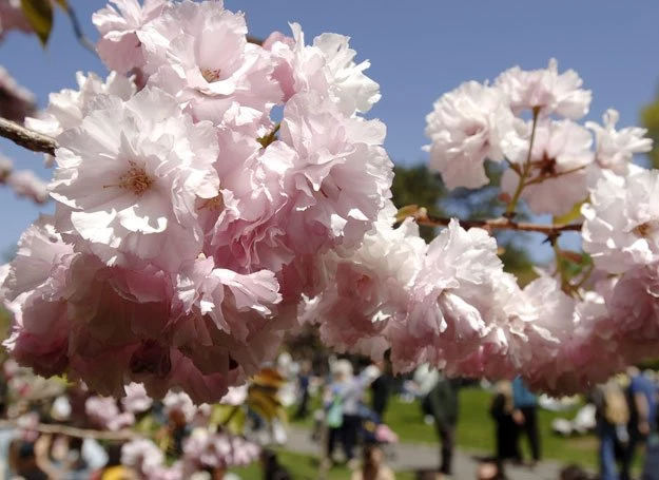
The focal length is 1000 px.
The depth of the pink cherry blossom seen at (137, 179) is 31.0 centimeters.
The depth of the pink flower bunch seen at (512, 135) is 47.1 centimeters.
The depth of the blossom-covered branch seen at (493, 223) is 41.5 centimeters.
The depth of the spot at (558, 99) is 48.9 centimeters.
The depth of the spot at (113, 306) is 31.7 centimeters.
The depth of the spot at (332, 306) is 37.1 centimeters.
